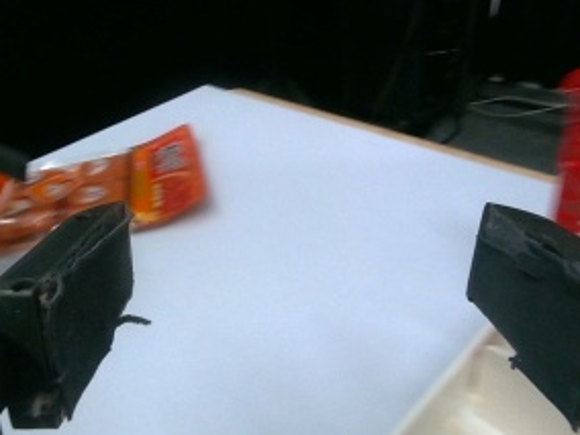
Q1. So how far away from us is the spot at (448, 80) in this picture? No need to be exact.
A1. approximately 1.8 m

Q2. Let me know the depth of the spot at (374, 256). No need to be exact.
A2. approximately 0.4 m

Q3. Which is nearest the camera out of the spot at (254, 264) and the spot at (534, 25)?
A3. the spot at (254, 264)

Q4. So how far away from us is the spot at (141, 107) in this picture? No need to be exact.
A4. approximately 1.4 m

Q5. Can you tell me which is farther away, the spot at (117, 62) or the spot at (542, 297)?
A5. the spot at (117, 62)

